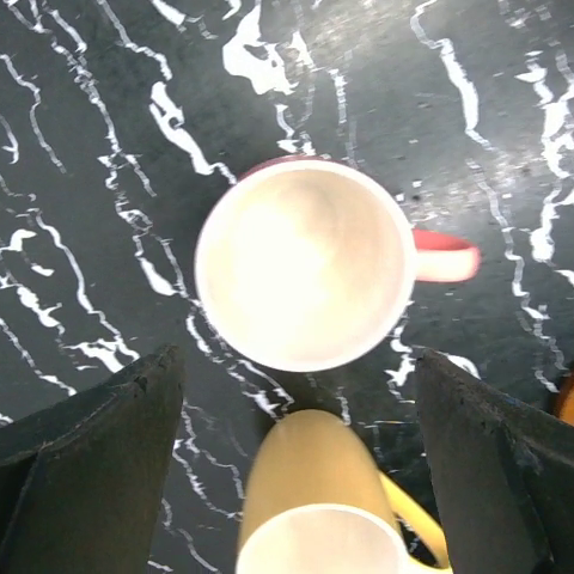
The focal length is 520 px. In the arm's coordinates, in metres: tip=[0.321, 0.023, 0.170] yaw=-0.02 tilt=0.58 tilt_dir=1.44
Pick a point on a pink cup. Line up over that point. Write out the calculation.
Pink cup: pixel (278, 292)
Going straight down, the gripper lands at: (280, 243)
Gap right in the picture ≈ -0.004 m
Gap up in the picture ≈ -0.007 m
Picture right, in the arm's axes = (cos(yaw), sin(yaw)) = (cos(-0.02), sin(-0.02)) = (1.000, -0.020)
Picture up, in the arm's axes = (-sin(yaw), cos(yaw)) = (0.020, 1.000)
Move = gap right * picture right + gap up * picture up = -0.004 * (1.000, -0.020) + (-0.007) * (0.020, 1.000) = (-0.004, -0.007) m
New position = tip + move = (0.321, 0.023) + (-0.004, -0.007) = (0.317, 0.016) m
Length of the move = sqrt((-0.004)^2 + (-0.007)^2) = 0.008 m
Lined up before the move (within 0.02 m)? 0.008 < 0.02, so yes
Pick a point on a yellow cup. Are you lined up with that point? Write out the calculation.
Yellow cup: pixel (323, 505)
Going straight down, the gripper lands at: (280, 243)
Gap right in the picture ≈ 0.015 m
Gap up in the picture ≈ -0.097 m
Picture right, in the arm's axes = (cos(yaw), sin(yaw)) = (cos(-0.02), sin(-0.02)) = (1.000, -0.020)
Picture up, in the arm's axes = (-sin(yaw), cos(yaw)) = (0.020, 1.000)
Move = gap right * picture right + gap up * picture up = 0.015 * (1.000, -0.020) + (-0.097) * (0.020, 1.000) = (0.013, -0.097) m
New position = tip + move = (0.321, 0.023) + (0.013, -0.097) = (0.334, -0.074) m
Length of the move = sqrt(0.013^2 + (-0.097)^2) = 0.098 m
Lined up (within 0.02 m)? 0.098 >= 0.02, so no
